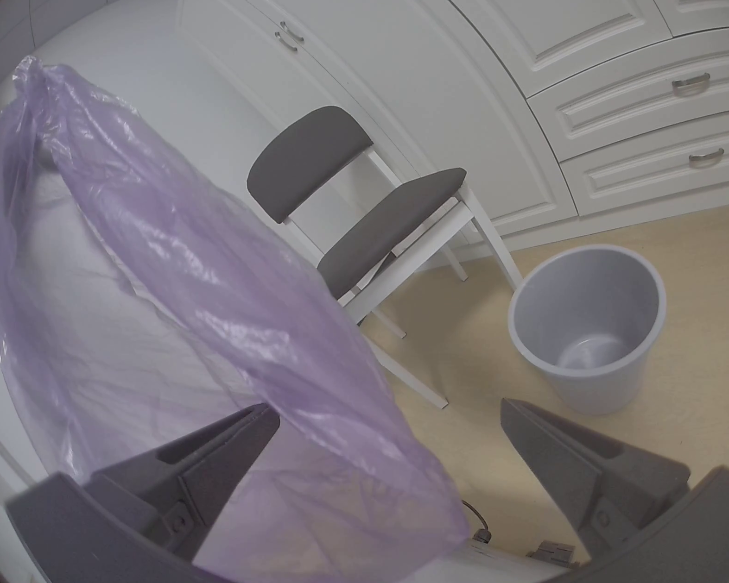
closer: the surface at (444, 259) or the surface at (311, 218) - the surface at (444, 259)
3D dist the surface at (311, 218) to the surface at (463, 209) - 91.3 centimeters
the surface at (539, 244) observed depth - 68.3 centimeters
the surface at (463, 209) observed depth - 40.9 centimeters
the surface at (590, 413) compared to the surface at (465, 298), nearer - the surface at (590, 413)
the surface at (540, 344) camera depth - 37.0 centimeters
